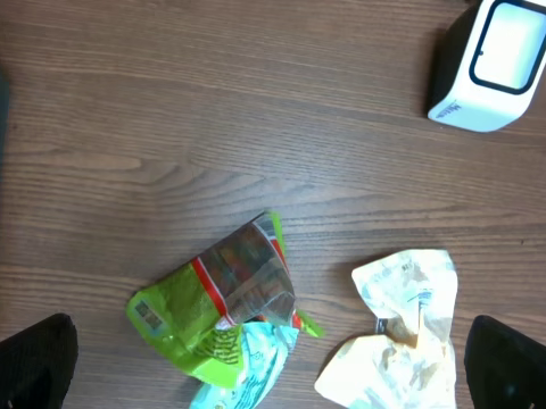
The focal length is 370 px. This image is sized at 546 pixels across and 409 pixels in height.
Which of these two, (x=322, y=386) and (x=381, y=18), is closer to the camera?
(x=322, y=386)

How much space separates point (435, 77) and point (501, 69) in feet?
0.240

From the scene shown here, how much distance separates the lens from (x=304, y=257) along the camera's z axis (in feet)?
1.326

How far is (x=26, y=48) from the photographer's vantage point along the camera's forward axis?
0.375 m

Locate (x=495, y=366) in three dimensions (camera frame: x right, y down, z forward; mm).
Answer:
(48, 35, 80)

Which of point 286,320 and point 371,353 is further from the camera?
point 371,353

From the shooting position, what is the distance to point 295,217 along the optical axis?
1.330 feet

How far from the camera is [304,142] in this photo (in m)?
0.413

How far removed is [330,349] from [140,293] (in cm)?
21.0

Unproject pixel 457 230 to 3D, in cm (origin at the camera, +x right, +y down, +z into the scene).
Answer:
(21.6, 3.0, 43.5)

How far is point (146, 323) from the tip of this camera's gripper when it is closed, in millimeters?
299

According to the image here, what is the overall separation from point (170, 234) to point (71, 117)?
0.520 feet

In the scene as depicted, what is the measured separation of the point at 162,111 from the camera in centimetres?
39.1

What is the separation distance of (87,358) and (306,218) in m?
0.266

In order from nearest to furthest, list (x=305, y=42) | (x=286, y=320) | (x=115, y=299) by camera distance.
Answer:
1. (x=286, y=320)
2. (x=115, y=299)
3. (x=305, y=42)

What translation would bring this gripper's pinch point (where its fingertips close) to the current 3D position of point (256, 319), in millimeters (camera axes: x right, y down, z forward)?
(-13, 73, 246)

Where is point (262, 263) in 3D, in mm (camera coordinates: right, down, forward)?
(-10, 54, 339)

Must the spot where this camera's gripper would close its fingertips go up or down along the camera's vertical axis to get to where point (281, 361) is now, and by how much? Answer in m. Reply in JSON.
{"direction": "down", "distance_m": 0.115}

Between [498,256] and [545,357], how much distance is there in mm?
429

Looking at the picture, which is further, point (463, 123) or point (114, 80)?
point (463, 123)

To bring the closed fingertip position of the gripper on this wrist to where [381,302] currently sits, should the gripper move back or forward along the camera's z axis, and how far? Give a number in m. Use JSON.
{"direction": "forward", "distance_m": 0.264}

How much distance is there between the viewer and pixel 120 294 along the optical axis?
0.372m

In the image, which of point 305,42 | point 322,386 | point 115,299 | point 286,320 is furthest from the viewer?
point 305,42

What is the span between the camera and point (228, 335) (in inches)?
12.92

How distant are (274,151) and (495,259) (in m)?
0.291

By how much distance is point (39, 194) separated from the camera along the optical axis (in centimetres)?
36.6

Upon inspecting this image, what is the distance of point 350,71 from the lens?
428mm
